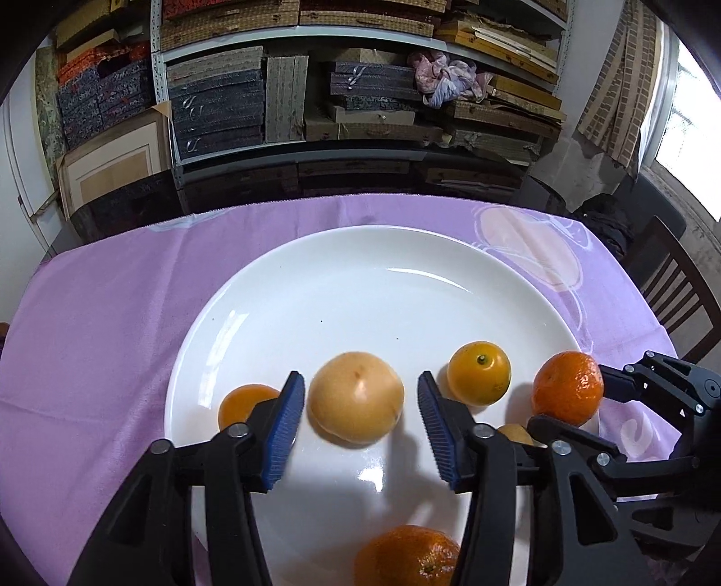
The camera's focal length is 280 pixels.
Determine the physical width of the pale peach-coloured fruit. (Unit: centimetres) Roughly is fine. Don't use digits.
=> Five centimetres
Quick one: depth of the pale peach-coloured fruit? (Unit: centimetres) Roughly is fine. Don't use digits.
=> Twelve centimetres
